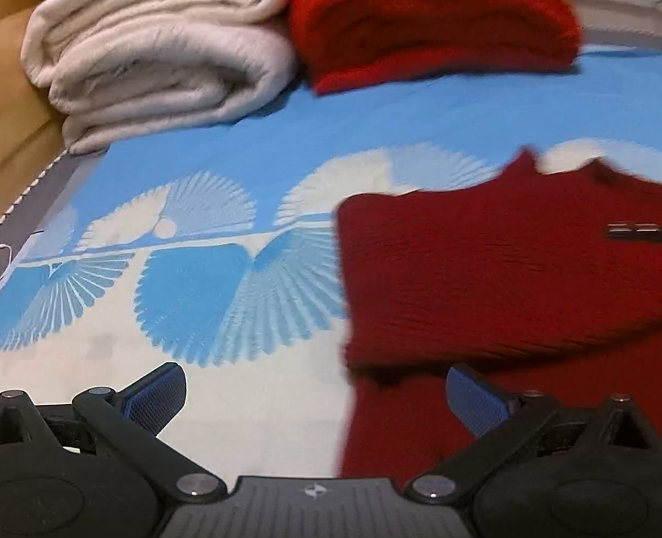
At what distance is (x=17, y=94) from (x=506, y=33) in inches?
41.26

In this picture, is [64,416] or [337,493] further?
[64,416]

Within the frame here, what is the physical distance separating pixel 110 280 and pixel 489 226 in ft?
1.33

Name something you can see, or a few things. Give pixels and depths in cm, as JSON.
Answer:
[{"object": "bright red knit", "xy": [427, 18], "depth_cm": 59.3}, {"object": "blue fan-patterned sheet", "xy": [201, 255], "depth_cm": 41.9}, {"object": "sweater", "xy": [519, 277], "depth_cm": 28.3}]

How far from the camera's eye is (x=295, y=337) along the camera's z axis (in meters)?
0.32

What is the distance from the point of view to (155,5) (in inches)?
23.75

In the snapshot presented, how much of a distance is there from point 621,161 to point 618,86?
34.9 centimetres

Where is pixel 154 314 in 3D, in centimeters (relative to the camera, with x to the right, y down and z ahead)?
(-17.2, 4.5, 36.6)

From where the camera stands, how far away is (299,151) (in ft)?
1.82

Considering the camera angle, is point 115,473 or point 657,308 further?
point 657,308

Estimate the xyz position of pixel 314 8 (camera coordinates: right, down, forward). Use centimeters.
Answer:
(-2.5, -44.6, 58.8)

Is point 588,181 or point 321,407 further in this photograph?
point 588,181

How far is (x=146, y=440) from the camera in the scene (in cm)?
7.2

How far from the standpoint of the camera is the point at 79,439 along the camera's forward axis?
0.262 feet

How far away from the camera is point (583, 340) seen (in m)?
0.23

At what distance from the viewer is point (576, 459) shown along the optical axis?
0.200 ft

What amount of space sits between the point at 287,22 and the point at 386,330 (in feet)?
2.30

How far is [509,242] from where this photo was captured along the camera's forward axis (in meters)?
0.31
